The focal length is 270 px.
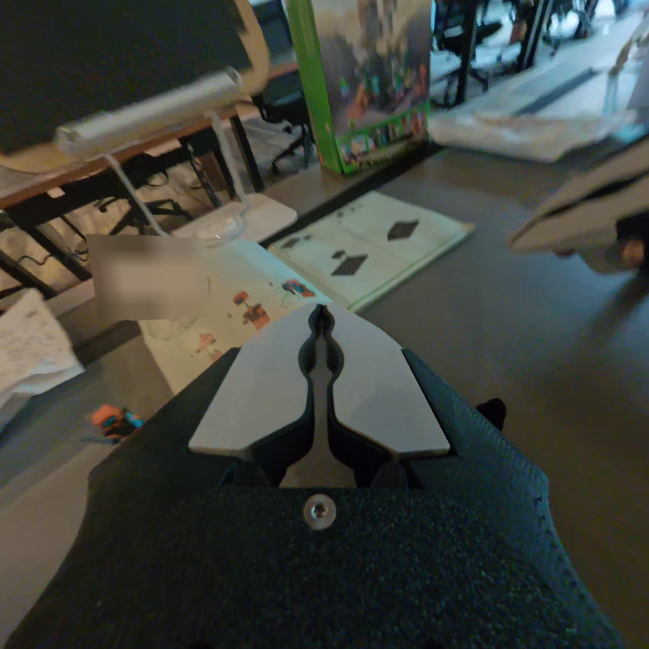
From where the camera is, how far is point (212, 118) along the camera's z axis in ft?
1.219

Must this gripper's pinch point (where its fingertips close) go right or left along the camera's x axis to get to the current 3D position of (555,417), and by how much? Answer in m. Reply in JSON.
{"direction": "right", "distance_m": 0.159}

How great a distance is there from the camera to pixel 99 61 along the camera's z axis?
271 mm

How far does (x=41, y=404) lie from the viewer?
279mm

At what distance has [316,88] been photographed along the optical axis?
0.424 meters

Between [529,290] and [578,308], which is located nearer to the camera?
[578,308]

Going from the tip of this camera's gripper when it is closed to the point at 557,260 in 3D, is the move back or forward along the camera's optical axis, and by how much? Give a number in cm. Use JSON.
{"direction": "forward", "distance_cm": 13.0}

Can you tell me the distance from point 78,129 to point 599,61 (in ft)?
4.100

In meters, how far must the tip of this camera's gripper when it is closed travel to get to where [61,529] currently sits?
0.255

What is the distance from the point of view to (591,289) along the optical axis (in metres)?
0.245

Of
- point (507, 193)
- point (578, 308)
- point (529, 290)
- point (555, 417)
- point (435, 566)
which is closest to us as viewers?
point (435, 566)

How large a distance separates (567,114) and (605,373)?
67.0cm

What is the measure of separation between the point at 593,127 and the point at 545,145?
0.086 m

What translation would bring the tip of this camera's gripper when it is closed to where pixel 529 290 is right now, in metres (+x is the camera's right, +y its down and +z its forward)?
(0.194, -0.023, 0.113)

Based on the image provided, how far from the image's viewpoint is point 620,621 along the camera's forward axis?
0.127m

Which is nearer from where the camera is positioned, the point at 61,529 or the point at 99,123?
the point at 61,529

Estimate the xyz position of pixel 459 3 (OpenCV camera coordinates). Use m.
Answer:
(1.202, -2.854, 2.424)

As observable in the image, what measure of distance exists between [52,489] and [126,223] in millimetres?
2367

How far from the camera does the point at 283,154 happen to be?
2472mm

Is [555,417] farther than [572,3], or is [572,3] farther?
[572,3]

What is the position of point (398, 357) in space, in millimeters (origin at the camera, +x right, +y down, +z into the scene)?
(25, 11, 92)

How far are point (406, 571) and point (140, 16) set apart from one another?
0.476 meters

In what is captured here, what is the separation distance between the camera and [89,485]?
212 mm

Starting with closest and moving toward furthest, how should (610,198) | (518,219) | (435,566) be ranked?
(435,566)
(610,198)
(518,219)

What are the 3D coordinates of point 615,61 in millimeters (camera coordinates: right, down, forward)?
(771, -697, 721)

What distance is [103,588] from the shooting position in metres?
0.040
